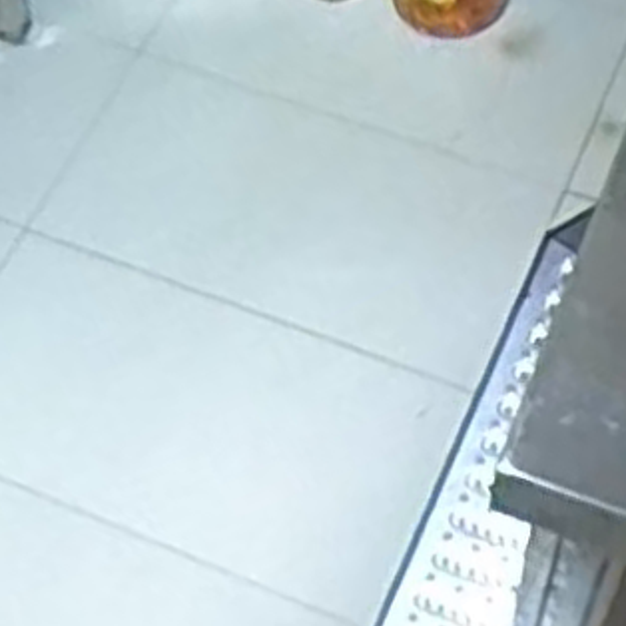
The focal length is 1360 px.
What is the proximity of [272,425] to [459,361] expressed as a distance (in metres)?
0.22

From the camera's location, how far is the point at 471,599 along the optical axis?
140.4 cm

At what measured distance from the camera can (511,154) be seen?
166.4 cm

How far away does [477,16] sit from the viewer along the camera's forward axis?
5.631 ft

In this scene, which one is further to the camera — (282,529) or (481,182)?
(481,182)

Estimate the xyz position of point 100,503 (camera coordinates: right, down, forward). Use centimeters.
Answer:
(-22.7, 20.4, 148.6)

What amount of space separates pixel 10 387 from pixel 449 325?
1.639 ft

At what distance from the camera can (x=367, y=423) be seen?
151.1cm

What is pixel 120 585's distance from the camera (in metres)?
1.43

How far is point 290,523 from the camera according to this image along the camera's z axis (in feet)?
4.81

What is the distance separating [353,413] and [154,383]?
0.23 meters

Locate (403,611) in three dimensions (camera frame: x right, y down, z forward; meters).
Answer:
(0.093, 0.305, 1.400)

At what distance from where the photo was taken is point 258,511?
1476 mm

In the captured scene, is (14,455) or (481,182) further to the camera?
(481,182)

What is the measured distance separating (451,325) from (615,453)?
897 millimetres

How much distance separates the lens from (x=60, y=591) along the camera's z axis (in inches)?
56.37

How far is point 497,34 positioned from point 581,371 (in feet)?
3.60

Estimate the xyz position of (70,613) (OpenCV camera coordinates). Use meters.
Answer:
(-0.247, 0.306, 1.417)

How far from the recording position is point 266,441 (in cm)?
151.5

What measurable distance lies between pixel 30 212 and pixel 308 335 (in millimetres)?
386

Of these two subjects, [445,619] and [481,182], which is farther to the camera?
[481,182]
